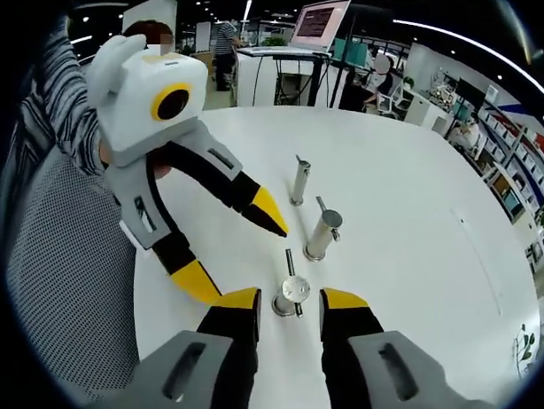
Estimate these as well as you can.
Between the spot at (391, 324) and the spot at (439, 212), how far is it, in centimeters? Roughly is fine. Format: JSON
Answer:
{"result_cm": 26}
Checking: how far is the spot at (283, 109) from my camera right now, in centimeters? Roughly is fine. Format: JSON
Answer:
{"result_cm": 47}
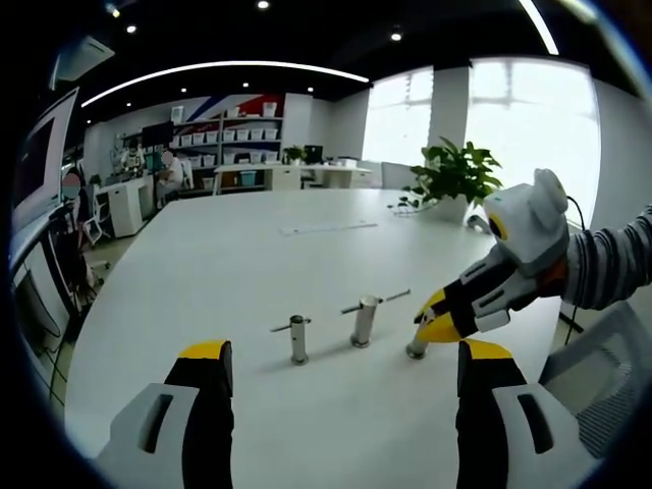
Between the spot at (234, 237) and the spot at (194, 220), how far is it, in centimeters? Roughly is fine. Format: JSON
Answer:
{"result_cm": 24}
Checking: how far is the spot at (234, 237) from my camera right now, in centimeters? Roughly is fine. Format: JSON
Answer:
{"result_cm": 48}
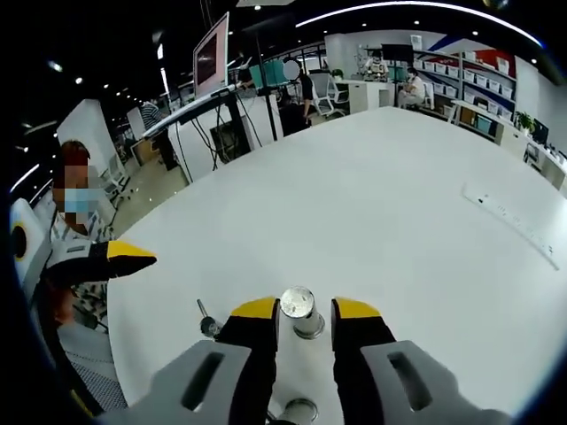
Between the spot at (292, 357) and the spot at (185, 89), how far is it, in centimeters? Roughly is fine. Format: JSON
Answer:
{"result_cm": 539}
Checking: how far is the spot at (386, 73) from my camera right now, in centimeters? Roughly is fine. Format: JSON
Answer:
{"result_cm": 269}
